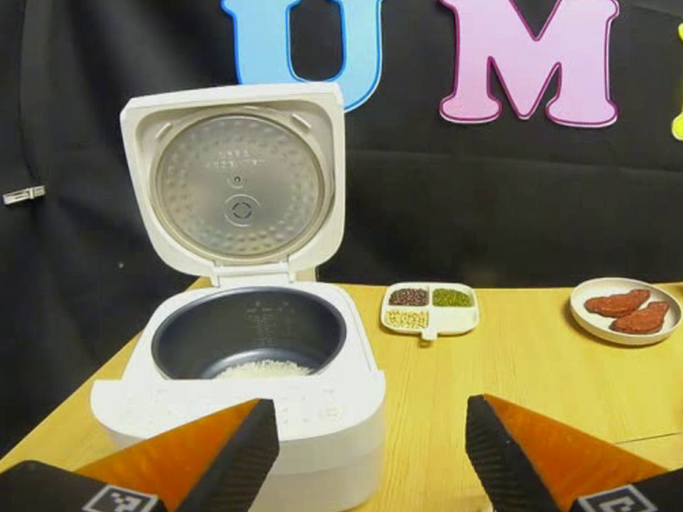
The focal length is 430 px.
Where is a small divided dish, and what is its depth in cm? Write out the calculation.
Location: (428, 309)
Endpoints: (381, 313), (480, 313)
Size in pixels = 480 - 381 = 99 px
Real size: about 16.3 cm
Depth = focal length * real size / size in pixels = 430 * 16.3 / 99 = 70.8 cm
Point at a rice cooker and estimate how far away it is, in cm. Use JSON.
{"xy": [248, 388], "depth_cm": 28.0}
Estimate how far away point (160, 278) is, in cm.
88.4
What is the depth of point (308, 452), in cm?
24.2
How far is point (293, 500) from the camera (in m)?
0.267
